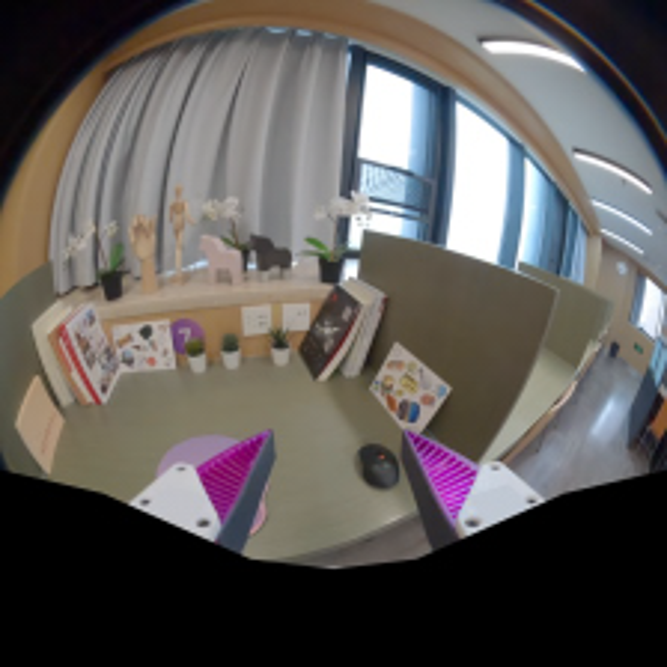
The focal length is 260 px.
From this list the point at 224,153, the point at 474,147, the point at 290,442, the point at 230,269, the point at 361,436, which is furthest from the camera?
the point at 474,147

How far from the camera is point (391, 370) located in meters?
0.649

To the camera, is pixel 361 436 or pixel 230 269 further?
pixel 230 269

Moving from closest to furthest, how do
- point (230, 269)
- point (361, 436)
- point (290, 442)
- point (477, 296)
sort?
1. point (477, 296)
2. point (290, 442)
3. point (361, 436)
4. point (230, 269)

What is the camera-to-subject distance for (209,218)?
69.2cm

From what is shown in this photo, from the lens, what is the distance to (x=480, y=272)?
1.307 feet

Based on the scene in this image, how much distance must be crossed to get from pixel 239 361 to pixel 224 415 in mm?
214

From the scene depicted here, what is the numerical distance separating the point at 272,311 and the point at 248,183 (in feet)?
1.859

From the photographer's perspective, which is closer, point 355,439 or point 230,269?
point 355,439

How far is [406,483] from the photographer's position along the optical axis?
425 millimetres

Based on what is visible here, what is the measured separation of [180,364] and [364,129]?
143.4 cm

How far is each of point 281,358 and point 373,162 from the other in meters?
1.135

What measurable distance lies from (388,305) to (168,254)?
0.843 m

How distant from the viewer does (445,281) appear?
1.585 ft

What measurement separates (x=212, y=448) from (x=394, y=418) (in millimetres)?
419

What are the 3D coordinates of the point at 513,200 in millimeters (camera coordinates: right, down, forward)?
(1627, -1193, 1695)

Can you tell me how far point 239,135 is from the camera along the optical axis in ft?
2.569

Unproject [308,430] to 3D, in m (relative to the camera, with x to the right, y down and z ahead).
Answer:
(-0.057, 0.215, 0.546)

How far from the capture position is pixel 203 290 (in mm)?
697

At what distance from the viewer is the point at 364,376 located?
753 millimetres

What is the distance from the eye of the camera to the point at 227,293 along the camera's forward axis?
0.687 m

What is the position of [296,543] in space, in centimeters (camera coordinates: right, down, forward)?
(-5.9, 33.2, 30.3)

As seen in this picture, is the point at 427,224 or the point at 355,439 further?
the point at 427,224
